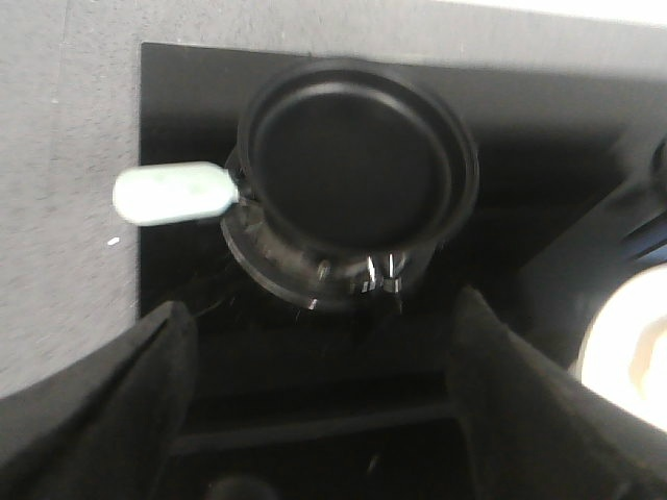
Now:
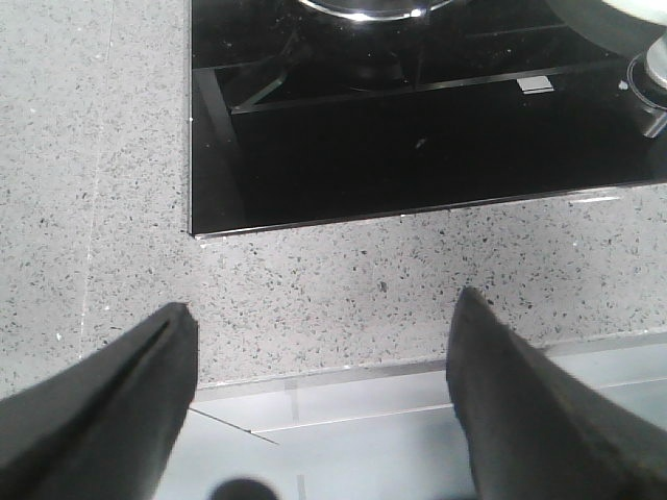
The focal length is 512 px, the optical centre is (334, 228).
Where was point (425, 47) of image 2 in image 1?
[376, 347]
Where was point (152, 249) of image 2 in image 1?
out of view
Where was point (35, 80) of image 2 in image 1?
out of view
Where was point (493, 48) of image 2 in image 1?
[436, 353]
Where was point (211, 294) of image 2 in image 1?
out of view
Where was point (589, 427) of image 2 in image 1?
on the gripper
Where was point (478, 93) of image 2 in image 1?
[423, 408]
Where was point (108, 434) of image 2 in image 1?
on the gripper
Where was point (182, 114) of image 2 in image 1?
hidden
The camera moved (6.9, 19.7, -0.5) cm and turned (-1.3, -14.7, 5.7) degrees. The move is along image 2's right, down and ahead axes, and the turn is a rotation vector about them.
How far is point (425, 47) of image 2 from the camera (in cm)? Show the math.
In image 1: (376, 347)
Lens distortion: small
With the camera's turn undone = (376, 347) rotated by (1.3, 14.7, -5.7) degrees = (525, 330)
Parallax in y = 330 - 47 = 283 px
Pixels from centre = 330 - 228 = 102 px
Depth = (focal length * move down - pixels from centre * move ahead) / parallax = (512 * 19.7 - 102 * (-0.5)) / 283 = (10086.4 - (-51)) / 283 = 10137.4 / 283 = 35.8 cm
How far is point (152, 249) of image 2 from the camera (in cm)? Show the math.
In image 1: out of view, so can't triangulate
Depth ≈ 30.7 cm
